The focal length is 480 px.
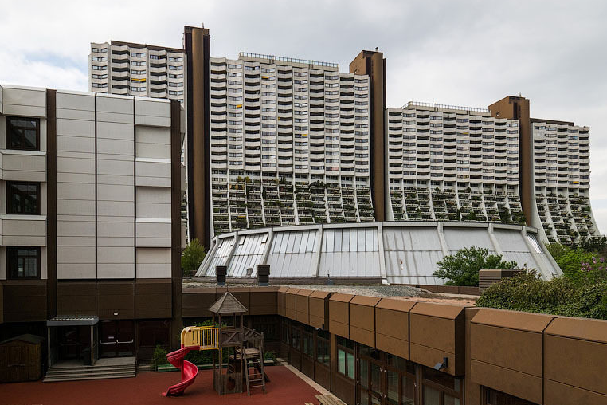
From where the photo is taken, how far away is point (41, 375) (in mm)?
24362

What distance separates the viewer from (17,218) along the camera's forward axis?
1019 inches

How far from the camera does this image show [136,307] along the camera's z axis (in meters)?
27.7

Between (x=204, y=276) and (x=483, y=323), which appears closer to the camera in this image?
(x=483, y=323)

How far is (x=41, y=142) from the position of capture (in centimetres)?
2631

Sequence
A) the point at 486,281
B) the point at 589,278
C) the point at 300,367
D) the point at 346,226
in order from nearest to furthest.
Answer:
the point at 589,278
the point at 486,281
the point at 300,367
the point at 346,226

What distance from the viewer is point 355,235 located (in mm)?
42359

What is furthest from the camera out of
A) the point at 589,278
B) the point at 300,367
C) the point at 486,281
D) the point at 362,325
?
the point at 300,367

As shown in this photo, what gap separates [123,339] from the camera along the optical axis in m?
27.6

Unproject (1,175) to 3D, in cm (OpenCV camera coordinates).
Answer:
(-1651, -144, 2533)

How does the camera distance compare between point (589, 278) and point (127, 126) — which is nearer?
point (589, 278)

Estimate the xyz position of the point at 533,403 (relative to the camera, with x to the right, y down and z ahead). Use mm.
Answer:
(4768, 4177, 10727)

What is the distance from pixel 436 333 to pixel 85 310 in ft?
69.1

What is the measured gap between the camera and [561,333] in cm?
969

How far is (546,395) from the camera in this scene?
10014mm

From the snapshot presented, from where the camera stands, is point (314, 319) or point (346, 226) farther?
point (346, 226)

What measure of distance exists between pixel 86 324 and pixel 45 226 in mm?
6042

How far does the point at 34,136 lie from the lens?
26372mm

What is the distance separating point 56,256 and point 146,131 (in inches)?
345

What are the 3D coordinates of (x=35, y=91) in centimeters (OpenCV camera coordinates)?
(-1520, -628, 2614)

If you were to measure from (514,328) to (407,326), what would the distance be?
167 inches

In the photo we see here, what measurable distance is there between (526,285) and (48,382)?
22.4m

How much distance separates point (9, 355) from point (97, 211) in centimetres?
843
